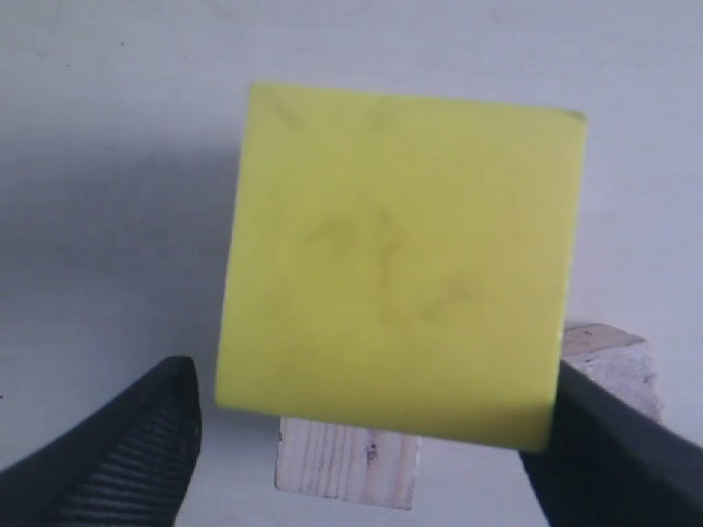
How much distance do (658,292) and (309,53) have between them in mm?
179

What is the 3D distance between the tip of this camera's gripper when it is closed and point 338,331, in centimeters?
3.0

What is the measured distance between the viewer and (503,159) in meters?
0.10

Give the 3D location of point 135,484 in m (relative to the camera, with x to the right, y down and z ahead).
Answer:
(-0.033, 0.038, 0.085)

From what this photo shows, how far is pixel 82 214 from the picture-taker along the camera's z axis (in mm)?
247

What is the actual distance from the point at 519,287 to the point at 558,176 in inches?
0.81

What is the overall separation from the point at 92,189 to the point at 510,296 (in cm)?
21.2

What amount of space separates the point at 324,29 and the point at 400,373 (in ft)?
0.60

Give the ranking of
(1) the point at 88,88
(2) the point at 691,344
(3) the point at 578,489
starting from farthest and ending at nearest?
(1) the point at 88,88
(2) the point at 691,344
(3) the point at 578,489

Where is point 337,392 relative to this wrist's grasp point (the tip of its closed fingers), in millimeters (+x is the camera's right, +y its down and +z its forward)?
(-4, -7, -24)

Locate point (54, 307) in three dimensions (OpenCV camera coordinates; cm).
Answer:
(-13.4, 3.0, 24.8)

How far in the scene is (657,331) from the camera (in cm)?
22.5

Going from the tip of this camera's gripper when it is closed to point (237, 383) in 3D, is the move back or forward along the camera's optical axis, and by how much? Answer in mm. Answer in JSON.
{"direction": "back", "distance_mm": 21}

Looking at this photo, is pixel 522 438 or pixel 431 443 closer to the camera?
pixel 522 438

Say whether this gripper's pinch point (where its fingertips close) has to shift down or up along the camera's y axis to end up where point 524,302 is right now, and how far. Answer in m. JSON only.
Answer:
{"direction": "up", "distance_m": 0.023}

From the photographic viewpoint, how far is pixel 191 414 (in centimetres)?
11.0

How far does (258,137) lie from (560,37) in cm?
18.0

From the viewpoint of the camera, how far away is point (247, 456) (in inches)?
9.51

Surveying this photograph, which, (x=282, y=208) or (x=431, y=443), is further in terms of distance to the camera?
(x=431, y=443)

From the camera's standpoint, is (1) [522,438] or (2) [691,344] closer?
(1) [522,438]

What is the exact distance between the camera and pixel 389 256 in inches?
3.78

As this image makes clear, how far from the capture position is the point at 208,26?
242 mm

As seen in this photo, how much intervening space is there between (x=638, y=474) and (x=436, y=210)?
4.9 centimetres

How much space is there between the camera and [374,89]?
0.23m

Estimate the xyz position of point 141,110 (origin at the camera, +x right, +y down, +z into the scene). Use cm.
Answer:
(-9.3, -5.9, 24.4)

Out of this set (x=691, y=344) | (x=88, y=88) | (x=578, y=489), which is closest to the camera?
(x=578, y=489)

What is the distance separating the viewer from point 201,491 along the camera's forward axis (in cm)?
24.4
